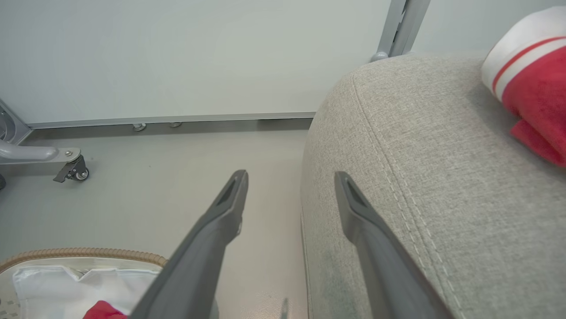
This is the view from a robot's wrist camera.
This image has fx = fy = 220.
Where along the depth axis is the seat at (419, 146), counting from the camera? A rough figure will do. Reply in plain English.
That's 15 centimeters.

